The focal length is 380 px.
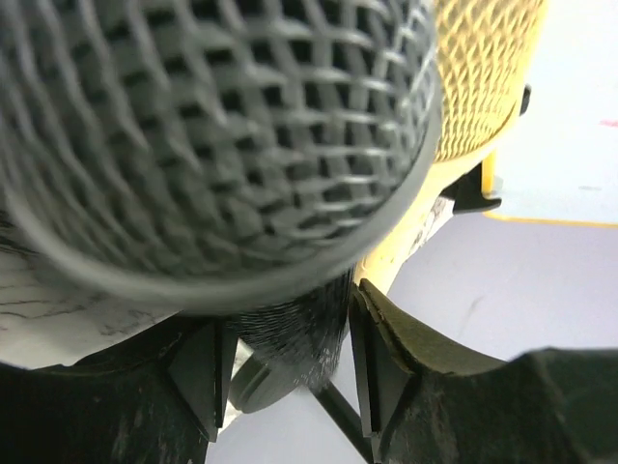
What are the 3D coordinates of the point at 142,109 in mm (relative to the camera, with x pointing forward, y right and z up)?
(50, -22, 16)

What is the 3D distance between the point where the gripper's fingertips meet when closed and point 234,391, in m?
0.14

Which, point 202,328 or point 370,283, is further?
point 370,283

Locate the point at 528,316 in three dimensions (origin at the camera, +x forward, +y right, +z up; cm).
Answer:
(35.5, 20.5, -7.7)

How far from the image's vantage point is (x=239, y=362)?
0.795 ft

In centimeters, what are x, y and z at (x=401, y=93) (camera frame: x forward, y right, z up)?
(6.0, 1.4, 2.3)

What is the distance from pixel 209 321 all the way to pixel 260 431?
30.2cm

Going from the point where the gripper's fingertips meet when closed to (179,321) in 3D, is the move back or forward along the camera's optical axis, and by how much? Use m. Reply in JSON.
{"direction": "back", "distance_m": 0.052}

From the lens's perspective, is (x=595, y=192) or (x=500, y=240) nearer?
(x=595, y=192)

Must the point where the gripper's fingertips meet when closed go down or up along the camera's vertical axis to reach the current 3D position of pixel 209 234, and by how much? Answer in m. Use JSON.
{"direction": "up", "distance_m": 0.020}

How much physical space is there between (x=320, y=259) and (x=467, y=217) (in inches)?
14.18

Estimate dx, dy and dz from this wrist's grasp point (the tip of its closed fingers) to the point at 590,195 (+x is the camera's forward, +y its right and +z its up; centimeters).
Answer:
(7.1, 16.9, 4.2)

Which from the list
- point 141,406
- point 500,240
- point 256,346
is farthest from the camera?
point 500,240

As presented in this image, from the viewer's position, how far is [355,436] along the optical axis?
25.7cm

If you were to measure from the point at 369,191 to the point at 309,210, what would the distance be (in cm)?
1.2

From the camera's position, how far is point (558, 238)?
37.5 centimetres

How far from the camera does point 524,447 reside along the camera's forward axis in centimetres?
3.5

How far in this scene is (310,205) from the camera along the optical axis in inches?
2.46

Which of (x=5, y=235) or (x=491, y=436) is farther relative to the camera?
(x=5, y=235)

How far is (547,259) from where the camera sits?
0.37 meters

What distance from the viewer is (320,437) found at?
34.7 cm

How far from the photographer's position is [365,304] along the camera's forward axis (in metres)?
0.11

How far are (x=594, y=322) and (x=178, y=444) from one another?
393mm

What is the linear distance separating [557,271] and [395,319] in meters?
0.35

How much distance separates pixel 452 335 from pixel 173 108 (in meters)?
0.36

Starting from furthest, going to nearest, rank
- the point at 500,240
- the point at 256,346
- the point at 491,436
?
1. the point at 500,240
2. the point at 256,346
3. the point at 491,436

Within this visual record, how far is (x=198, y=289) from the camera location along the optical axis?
6.9 cm
